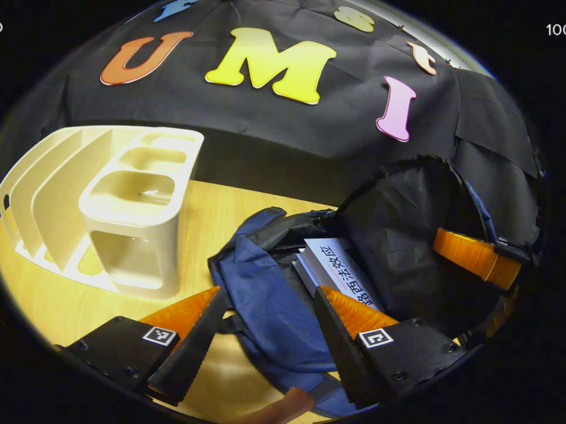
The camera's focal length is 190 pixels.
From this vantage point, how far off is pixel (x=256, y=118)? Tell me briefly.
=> About 47.9cm.
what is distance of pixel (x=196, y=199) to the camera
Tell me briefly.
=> 43.8cm.
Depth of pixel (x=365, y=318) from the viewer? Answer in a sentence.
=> Pixel (x=365, y=318) sits about 8.4cm away.
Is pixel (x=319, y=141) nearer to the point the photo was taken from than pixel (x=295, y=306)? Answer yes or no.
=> No.
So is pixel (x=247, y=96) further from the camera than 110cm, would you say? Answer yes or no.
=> No.
